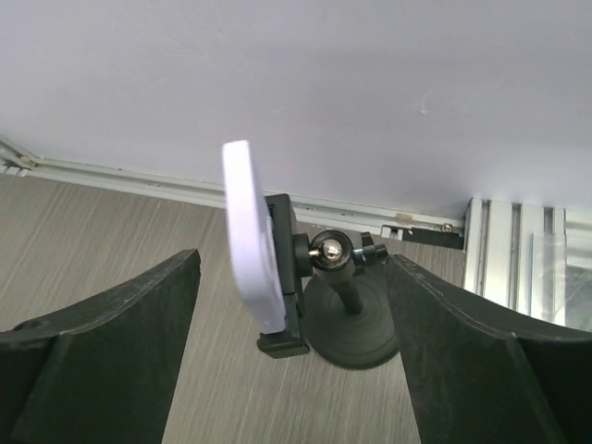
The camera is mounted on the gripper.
### From the camera, how far is pixel [398, 113], in cm? Digits only.
30.6

### Is the enclosure wall near [371, 83] or is the black phone stand near [351, 325] the farther one from the camera?
black phone stand

### Pixel [271, 158] is how far from the camera, in cm? Digits only.
41.9

### how far away is pixel [58, 229] from the camera in this shot
I need it in cm. Digits only.
50.1

